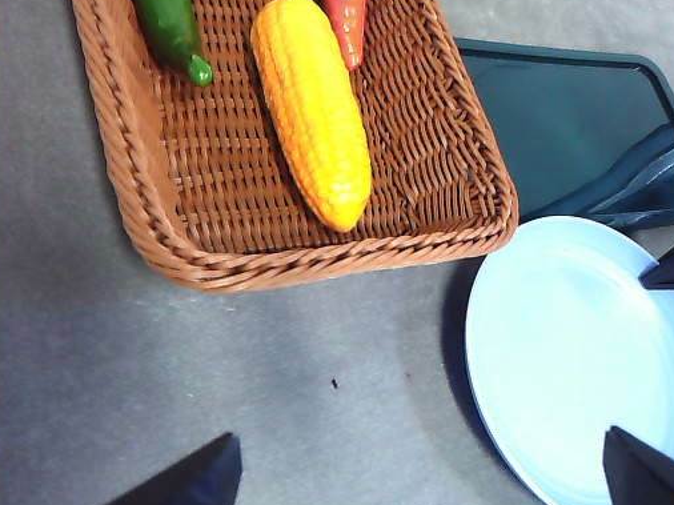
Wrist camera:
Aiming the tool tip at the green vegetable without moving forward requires 13.1 cm left and 9.4 cm up.
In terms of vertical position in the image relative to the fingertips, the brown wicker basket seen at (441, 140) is further up.
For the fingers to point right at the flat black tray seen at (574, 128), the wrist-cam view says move up.
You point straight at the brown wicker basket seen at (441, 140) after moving 0.9 cm right and 3.5 cm up.
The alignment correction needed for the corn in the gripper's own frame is 5.8 cm left and 5.5 cm up.
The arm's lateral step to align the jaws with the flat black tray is 12.0 cm right.
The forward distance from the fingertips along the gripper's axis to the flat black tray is 40.0 cm.
